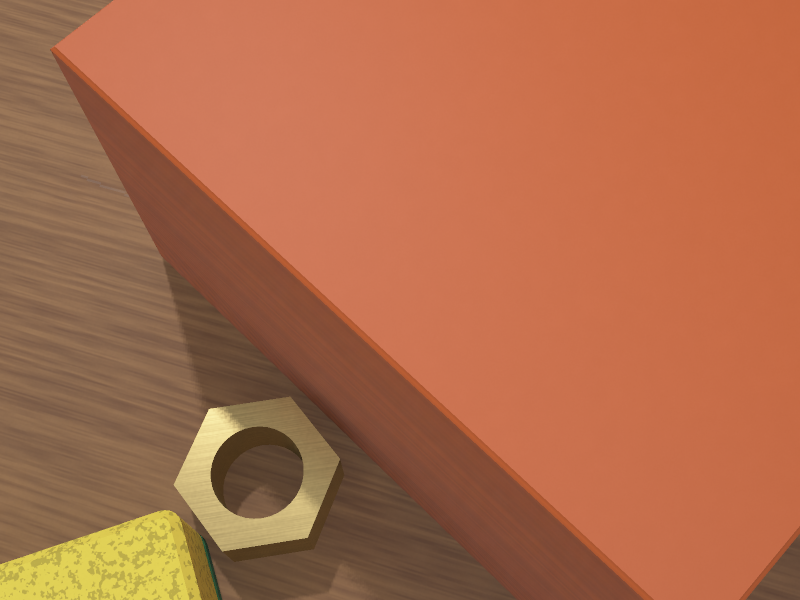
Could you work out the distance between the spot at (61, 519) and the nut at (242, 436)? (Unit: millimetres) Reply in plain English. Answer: Going straight from the spot at (61, 519) to the nut at (242, 436) covers 48 mm.
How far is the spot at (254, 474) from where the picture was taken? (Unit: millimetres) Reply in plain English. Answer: The distance from the camera to the spot at (254, 474) is 247 mm.
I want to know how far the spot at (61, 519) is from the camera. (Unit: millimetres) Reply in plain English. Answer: The distance from the camera to the spot at (61, 519) is 243 mm.
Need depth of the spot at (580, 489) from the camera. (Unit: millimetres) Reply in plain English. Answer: The spot at (580, 489) sits 154 mm from the camera.
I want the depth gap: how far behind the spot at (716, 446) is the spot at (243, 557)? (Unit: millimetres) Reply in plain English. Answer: The front-to-back separation from the spot at (716, 446) back to the spot at (243, 557) is 79 mm.
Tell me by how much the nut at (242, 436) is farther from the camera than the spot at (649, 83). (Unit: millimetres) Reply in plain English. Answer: The difference in camera distance, the nut at (242, 436) minus the spot at (649, 83), is 58 mm.
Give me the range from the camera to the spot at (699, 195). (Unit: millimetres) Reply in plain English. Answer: The photo places the spot at (699, 195) at a depth of 172 mm.
